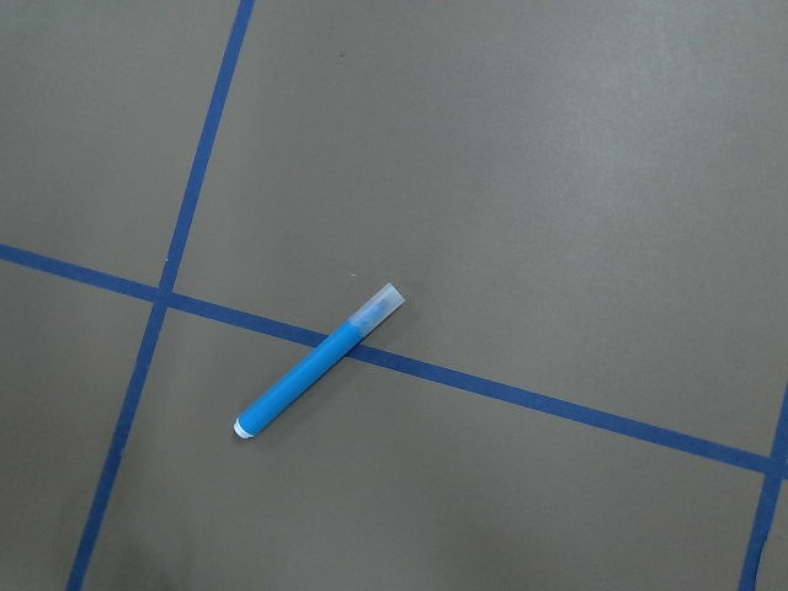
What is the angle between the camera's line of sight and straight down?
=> about 7 degrees
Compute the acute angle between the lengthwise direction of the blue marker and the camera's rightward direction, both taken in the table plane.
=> about 42 degrees
